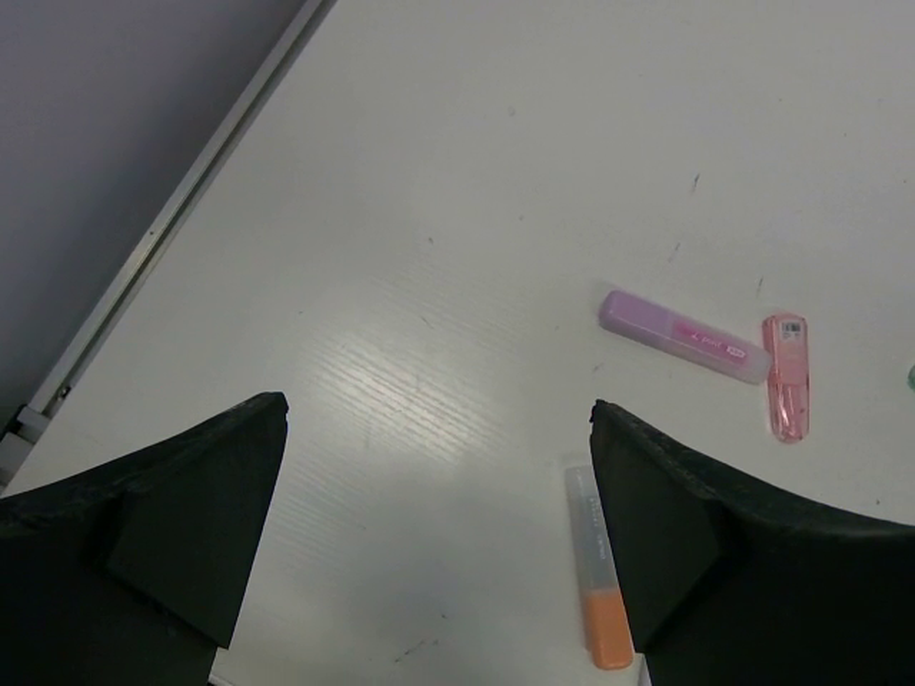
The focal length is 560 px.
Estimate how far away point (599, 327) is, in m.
0.377
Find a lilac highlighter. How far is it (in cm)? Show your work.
Position in the image: (634, 317)
Edges: (602, 305), (768, 369)
Apparent size = √((768 - 602)² + (369 - 305)²) = 178 px
Actual size ≈ 12.0 cm
Depth = focal length · actual size / apparent size = 560 · 12.0 / 178 = 37.8 cm
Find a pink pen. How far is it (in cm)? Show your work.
Position in the image: (782, 329)
Edges: (784, 314), (789, 441)
Apparent size = √((789 - 784)² + (441 - 314)²) = 127 px
Actual size ≈ 8.4 cm
Depth = focal length · actual size / apparent size = 560 · 8.4 / 127 = 37.0 cm
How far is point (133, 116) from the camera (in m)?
0.367
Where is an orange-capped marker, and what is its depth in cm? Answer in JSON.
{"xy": [602, 599], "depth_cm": 33.0}
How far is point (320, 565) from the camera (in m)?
0.337
